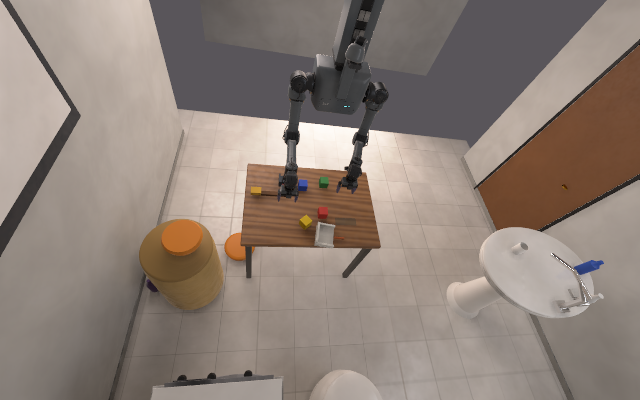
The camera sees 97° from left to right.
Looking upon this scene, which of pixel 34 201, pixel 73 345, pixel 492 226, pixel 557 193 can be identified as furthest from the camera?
pixel 492 226

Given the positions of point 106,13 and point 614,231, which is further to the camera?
point 614,231

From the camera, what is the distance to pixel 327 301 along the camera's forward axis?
2.572m

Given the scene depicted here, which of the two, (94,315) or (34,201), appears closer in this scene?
(34,201)

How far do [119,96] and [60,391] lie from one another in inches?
65.30

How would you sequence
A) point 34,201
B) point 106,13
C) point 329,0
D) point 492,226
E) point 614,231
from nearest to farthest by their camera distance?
point 34,201 → point 106,13 → point 614,231 → point 492,226 → point 329,0

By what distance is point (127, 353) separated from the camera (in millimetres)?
2073

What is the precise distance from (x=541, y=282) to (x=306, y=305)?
1814 millimetres

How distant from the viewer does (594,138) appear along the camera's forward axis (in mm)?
2431

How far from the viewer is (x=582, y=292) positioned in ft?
5.923

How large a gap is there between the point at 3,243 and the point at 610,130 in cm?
381.2

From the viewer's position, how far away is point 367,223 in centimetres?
215.9

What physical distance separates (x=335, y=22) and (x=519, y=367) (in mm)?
4821

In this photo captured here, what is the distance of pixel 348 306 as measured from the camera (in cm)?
258.6

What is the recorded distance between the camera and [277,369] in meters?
2.207

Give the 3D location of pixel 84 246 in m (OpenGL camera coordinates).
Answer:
(-1.271, -0.251, -1.525)

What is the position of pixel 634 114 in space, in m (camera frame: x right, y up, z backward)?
(2.422, 0.658, -2.176)

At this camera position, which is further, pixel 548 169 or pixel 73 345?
pixel 548 169

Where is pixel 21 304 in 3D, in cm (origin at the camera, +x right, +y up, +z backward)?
(-119.7, -41.9, -113.4)

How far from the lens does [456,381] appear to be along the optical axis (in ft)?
7.949

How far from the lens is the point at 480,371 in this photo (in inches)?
98.75

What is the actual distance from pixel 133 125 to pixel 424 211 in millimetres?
3001

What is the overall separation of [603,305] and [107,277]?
146.14 inches
